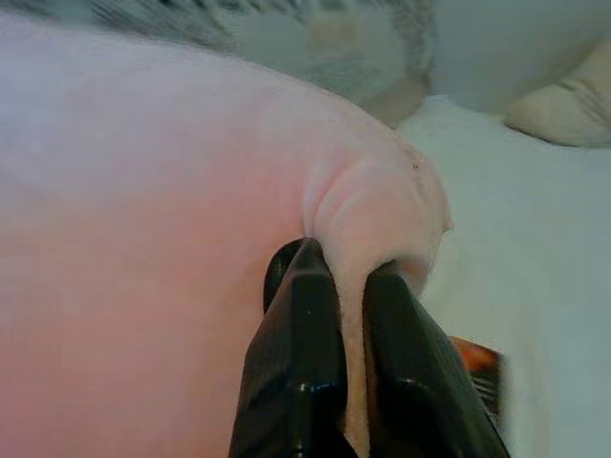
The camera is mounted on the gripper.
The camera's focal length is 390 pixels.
how far away is the spot at pixel (426,260) from the camera in this shot
[centimetres] Answer in JSON. -> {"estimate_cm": 9.5}
Compute the depth of the spot at pixel (509,141) in camera coordinates. [centimetres] Answer in JSON. -> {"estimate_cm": 89.7}
the camera and the spot at pixel (327,260) more than 4 cm apart? Answer in JSON. -> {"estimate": true}
Determine whether the spot at pixel (379,283) or the spot at pixel (208,263) is closer to the camera. Answer in JSON. -> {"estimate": "spot at pixel (379,283)"}
Can you tell how far the spot at pixel (576,357) is from the camera? [centimetres] Answer in JSON. -> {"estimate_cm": 37.9}
If I drew a straight line from the spot at pixel (208,263) to the spot at pixel (327,260), how long would it be? [centimetres] Answer in JSON. -> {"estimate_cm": 4.3}
